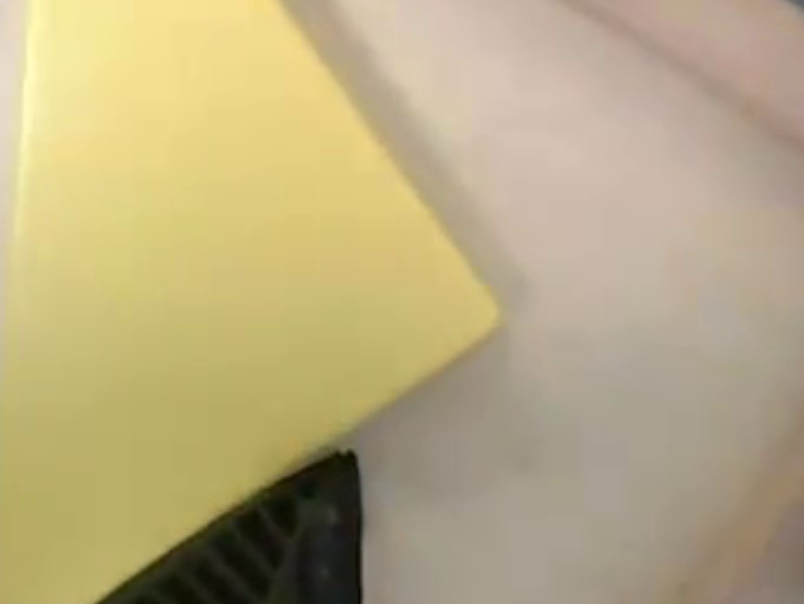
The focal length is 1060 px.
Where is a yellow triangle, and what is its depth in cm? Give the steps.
Pixel: (236, 281)
Edge pixels: (18, 209), (443, 237)
Size in pixels = √((443 - 18)² + (237 - 209)²) = 426 px
Physical size ≈ 4.1 cm
Distance from the camera = focal length × physical size / size in pixels = 1060 × 4.1 / 426 = 10.2 cm
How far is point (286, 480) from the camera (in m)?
0.111
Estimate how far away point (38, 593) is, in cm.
11.3
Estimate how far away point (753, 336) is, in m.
0.116
